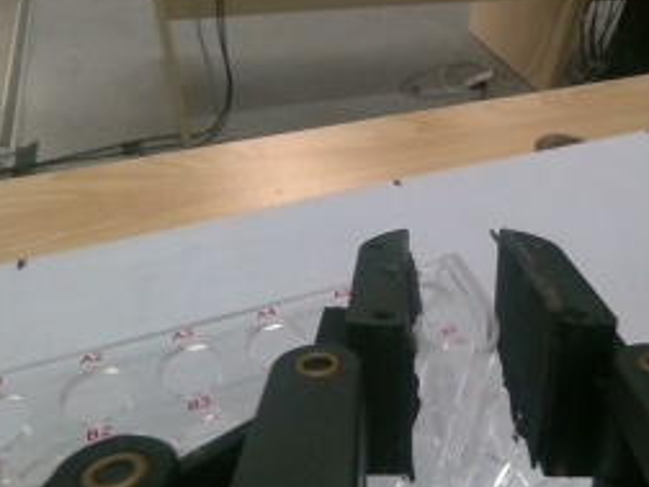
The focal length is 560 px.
From the viewpoint of this shot, is the spot at <444, 29> under 4 m away? Return a boolean.
True
How far away does the spot at <96, 225> sit from the point where this was shot? Report lengths in metres. Round it.
About 0.34 m
Camera distance of the spot at <336, 426>? Report lengths in metres. Round it.
About 0.06 m
What distance is the spot at <148, 119> from the camera at? Report lengths in metres. Round it.
About 1.71 m
Hey, which is nearer the camera, the spot at <470, 194> or the spot at <45, 408>?
The spot at <45, 408>
depth of the spot at <181, 392>
Report lengths in metres. Round it.
About 0.15 m
The spot at <444, 29> is how far from the spot at <336, 426>? Report lengths in metres. Round it.
About 2.38 m
Next, the distance between the spot at <96, 225> and the spot at <148, 119>. Report lengths in metres. Round it.
About 1.46 m
